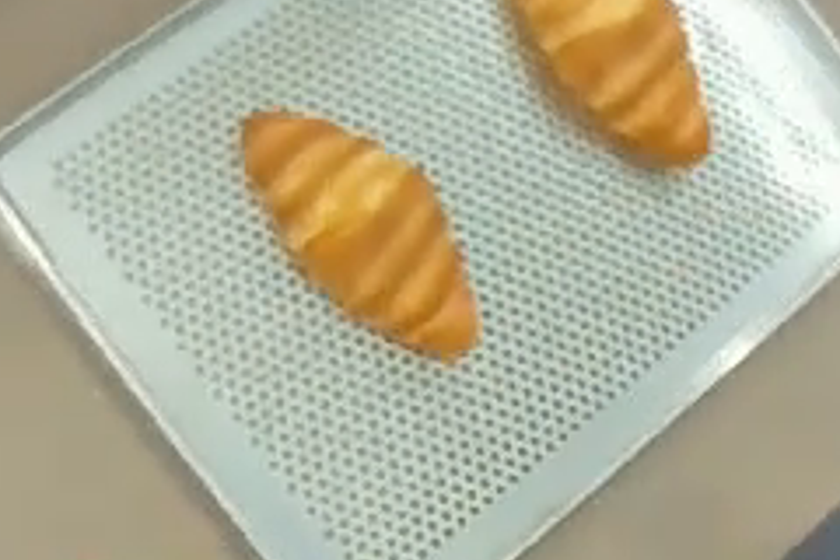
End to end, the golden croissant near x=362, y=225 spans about 5.4 inches.
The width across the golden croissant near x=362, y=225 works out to 2.7 inches.
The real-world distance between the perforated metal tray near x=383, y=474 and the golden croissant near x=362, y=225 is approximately 4.8 inches.
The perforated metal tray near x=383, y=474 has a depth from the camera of 23.3 inches.
